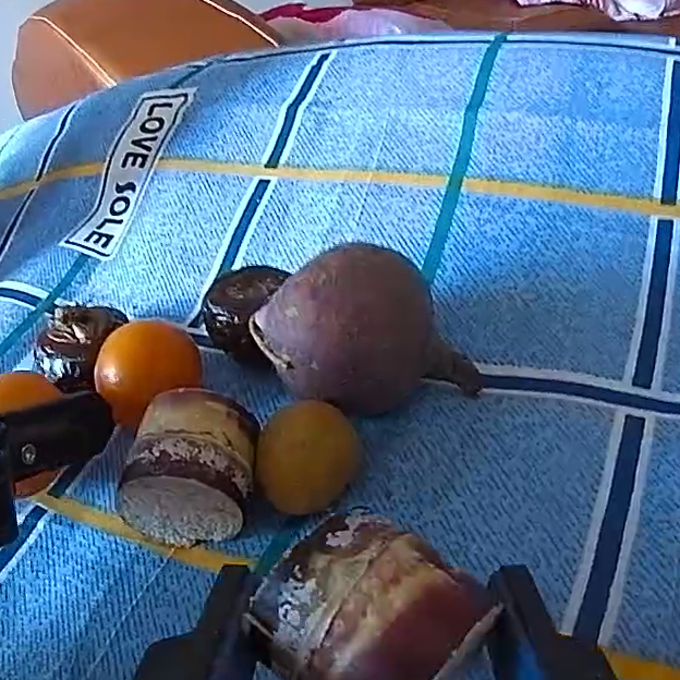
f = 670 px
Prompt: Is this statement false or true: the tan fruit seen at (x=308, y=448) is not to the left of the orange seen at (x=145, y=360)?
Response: true

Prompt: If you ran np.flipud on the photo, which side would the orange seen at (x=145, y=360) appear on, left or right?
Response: left

